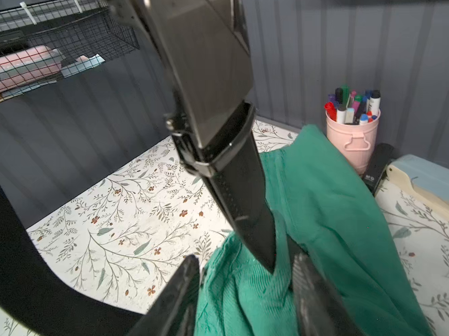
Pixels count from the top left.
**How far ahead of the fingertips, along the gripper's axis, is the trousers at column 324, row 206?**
24 cm.

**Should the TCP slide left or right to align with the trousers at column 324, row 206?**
Right.

